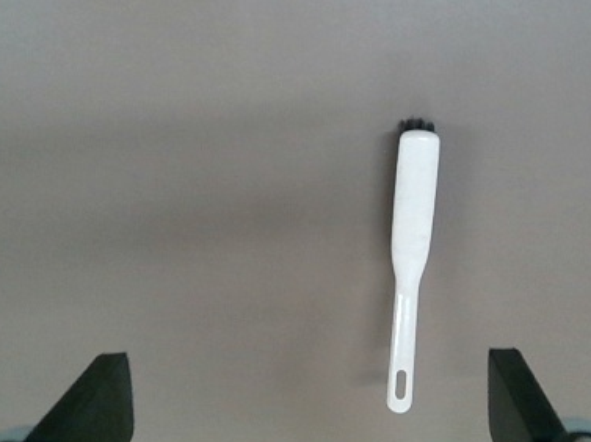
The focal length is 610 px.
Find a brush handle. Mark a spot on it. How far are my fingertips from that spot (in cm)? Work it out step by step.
Where the fingertips would meet: pixel (310, 361), depth ≈ 16.4 cm
Brush handle: pixel (406, 298), depth ≈ 61.7 cm
Ahead = object depth - fingertip depth = 61.7 - 16.4 = 45.3 cm
Right of the fingertips ≈ 6.8 cm
Down from the fingertips ≈ 10.1 cm
Total distance = √(ahead² + right² + down²) = √(45.3² + 6.8² + 10.1²) = 46.9 cm
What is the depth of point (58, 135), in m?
0.63
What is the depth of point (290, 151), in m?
0.63
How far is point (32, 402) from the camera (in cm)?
69.6
